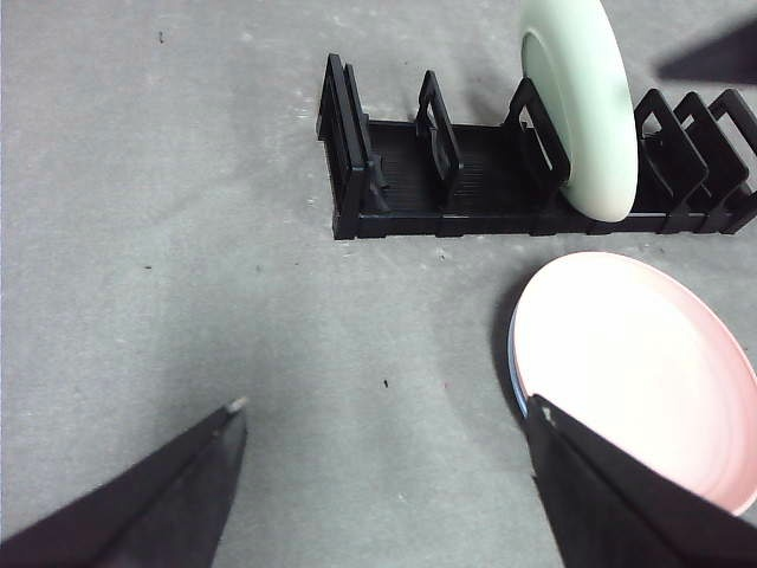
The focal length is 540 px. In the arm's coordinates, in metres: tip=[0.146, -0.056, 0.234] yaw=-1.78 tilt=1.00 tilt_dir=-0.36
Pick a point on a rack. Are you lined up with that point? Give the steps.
Rack: at (403, 178)
Going straight down, the gripper lands at: (303, 567)
Gap right in the picture ≈ 0.057 m
Gap up in the picture ≈ 0.294 m
Picture right, in the arm's axes = (cos(yaw), sin(yaw)) = (cos(-1.78), sin(-1.78)) = (-0.208, -0.978)
Picture up, in the arm's axes = (-sin(yaw), cos(yaw)) = (0.978, -0.208)
Move = gap right × picture right + gap up × picture up = 0.057 × (-0.208, -0.978) + 0.294 × (0.978, -0.208) = (0.276, -0.117) m
New position = tip + move = (0.146, -0.056) + (0.276, -0.117) = (0.422, -0.173) m
Distance to move = √(0.276² + (-0.117)²) = 0.300 m
Lined up (within 0.02 m)? 0.300 ≥ 0.02, so no
